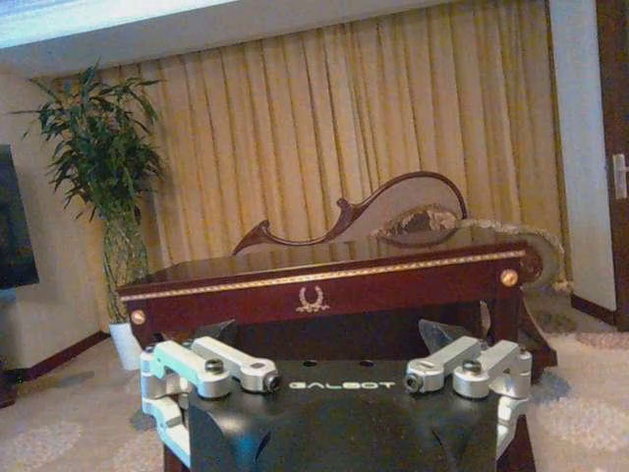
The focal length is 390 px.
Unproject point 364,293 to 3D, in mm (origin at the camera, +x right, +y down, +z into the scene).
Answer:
(150, 154, 1083)

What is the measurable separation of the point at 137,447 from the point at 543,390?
1887 millimetres

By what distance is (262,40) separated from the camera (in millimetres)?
3120

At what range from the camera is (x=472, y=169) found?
3078mm

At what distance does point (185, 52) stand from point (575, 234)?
3285 millimetres

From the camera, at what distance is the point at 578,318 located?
8.131 feet

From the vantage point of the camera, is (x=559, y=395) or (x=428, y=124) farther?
(x=428, y=124)

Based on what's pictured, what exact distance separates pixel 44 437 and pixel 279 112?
103.84 inches

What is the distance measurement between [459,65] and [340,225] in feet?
5.334

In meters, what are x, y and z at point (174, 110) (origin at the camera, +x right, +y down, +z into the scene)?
(-1.162, -1.093, 3.269)

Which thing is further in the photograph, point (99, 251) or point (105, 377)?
point (99, 251)

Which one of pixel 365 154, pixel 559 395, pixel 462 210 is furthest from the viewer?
pixel 365 154

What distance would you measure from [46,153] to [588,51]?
3.932 metres

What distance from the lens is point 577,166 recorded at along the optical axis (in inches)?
97.16

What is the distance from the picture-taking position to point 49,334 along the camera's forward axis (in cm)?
298.2

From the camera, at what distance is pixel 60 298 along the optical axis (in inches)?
123.23

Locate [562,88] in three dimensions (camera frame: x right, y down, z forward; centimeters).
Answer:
(166.6, -99.7, 252.2)

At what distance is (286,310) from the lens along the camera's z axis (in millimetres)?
1115

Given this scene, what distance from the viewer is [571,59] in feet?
7.797

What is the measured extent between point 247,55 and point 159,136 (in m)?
1.009

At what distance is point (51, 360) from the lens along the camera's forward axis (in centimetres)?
295.5

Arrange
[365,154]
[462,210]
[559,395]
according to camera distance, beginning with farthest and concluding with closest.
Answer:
1. [365,154]
2. [462,210]
3. [559,395]

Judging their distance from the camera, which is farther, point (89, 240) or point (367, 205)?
point (89, 240)
